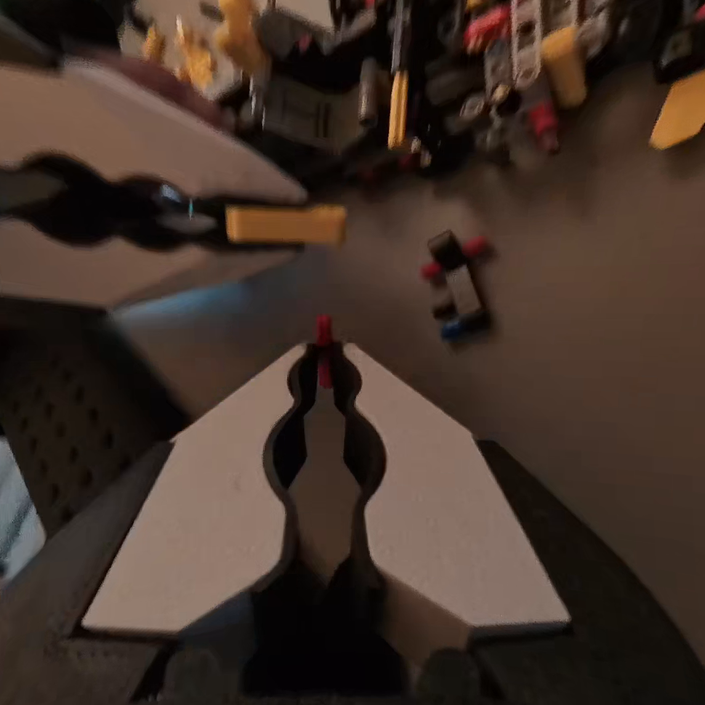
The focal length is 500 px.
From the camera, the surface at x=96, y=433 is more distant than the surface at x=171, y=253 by 3.9 inches.
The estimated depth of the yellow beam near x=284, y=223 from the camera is 5.1 inches.
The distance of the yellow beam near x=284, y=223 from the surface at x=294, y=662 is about 5.1 inches.
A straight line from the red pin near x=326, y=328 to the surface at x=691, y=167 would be 4.3 inches long.
